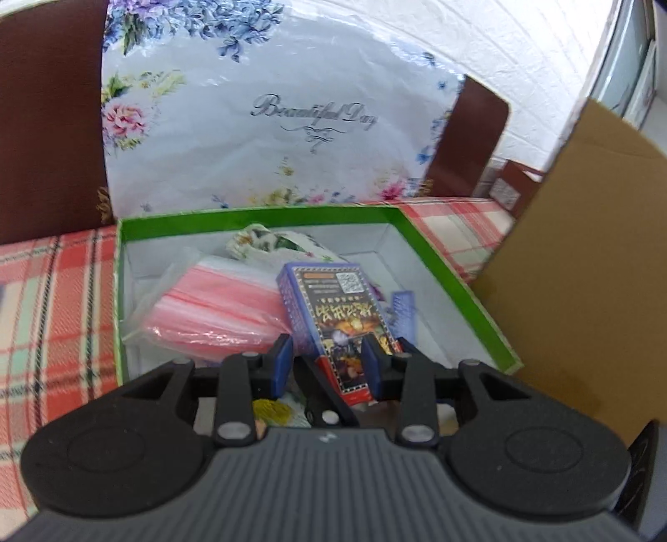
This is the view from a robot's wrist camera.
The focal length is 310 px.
[request] Is point column 350, row 237 less than 20 centimeters from the camera?
[reply] no
[request] depth of point column 373, row 164
Use centimeters. Leave out the unit.
[reply] 42.3
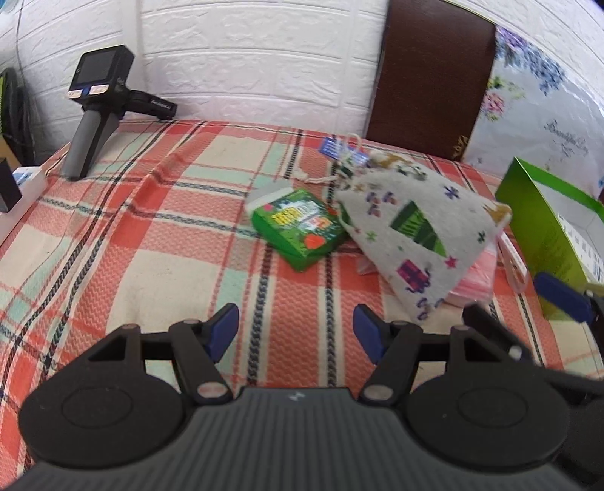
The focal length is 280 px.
[request] Is point column 118, row 290 less than 10 centimeters from the camera?
[reply] no
[request] depth of point column 345, row 38
Use centimeters. Leave out the unit.
[reply] 30.5
